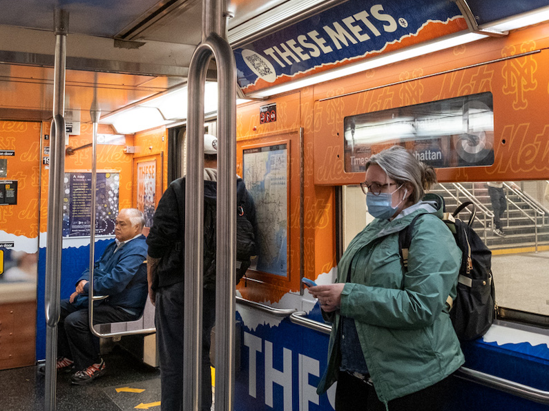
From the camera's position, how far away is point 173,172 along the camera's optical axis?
7050 mm

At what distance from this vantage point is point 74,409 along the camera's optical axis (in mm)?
5478

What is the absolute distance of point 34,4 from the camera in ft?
12.0

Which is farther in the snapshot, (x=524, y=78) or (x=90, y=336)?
(x=90, y=336)

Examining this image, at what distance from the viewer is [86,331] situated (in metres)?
6.43

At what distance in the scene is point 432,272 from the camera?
249cm

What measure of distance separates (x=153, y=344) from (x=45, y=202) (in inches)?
67.5

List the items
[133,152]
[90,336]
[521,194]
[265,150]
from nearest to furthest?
[265,150]
[90,336]
[133,152]
[521,194]

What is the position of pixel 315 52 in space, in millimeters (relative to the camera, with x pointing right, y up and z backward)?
(248, 898, -3870)

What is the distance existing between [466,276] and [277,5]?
1.91m

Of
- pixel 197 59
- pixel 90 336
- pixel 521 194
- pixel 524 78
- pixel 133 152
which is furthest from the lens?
pixel 521 194

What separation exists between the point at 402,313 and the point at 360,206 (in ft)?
5.79

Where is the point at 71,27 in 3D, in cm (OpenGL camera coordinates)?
(-119, 109, -420)

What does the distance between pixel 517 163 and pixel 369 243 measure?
2.28ft

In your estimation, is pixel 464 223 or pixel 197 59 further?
pixel 464 223

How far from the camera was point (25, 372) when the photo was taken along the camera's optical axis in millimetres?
6649

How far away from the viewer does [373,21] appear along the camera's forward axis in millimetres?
3295

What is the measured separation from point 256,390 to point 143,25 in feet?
8.30

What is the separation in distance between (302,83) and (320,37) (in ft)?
1.80

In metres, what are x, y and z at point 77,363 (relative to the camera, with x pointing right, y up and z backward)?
(-1.67, -1.35, -6.38)

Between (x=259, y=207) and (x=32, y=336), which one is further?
(x=32, y=336)

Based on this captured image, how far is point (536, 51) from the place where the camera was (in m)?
2.58

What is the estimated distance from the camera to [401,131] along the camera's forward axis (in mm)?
3391
